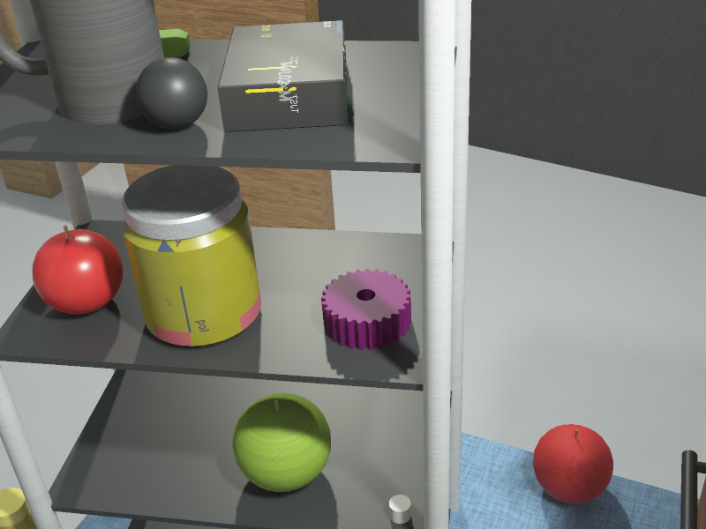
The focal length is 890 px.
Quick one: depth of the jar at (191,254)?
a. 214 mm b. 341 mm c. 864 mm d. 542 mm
d
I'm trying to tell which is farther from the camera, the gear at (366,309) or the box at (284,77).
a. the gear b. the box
a
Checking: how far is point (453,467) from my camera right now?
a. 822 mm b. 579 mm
a
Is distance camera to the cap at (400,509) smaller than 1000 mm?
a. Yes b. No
a
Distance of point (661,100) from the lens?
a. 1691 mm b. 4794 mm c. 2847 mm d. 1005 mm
c
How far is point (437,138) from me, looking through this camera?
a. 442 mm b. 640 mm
a
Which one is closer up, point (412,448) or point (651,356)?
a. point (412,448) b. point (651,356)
a
